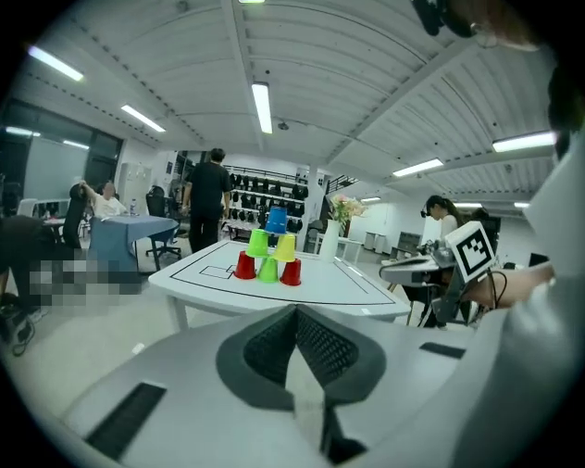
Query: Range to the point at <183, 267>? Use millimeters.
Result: ~378 mm
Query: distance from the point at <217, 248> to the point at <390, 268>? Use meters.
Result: ~0.693 m
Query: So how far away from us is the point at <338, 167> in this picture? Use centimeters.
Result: ~387.0 cm
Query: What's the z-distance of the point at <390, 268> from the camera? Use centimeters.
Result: ~21.5 cm
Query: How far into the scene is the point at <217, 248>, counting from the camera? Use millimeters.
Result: ~640 mm
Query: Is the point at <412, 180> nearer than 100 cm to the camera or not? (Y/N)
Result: N
